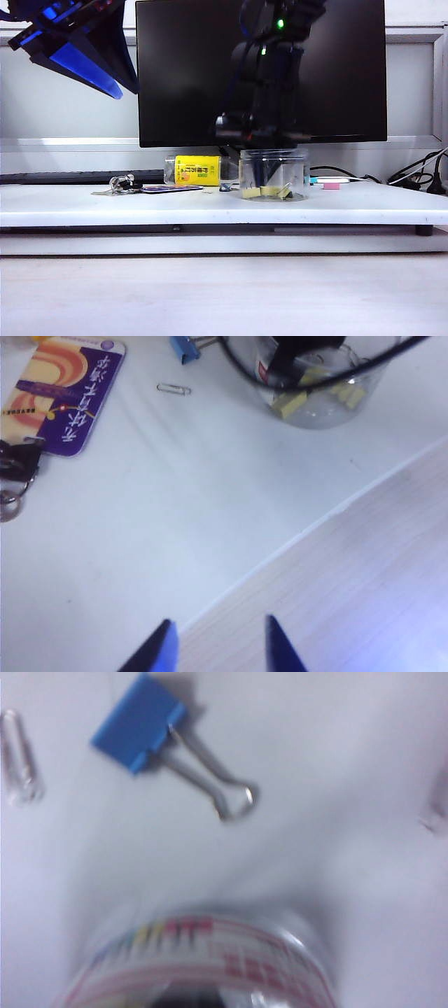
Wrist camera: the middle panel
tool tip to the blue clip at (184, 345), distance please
0.257 m

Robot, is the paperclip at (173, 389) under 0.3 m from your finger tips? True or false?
True

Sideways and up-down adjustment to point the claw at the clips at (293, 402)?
0.035 m right / 0.005 m up

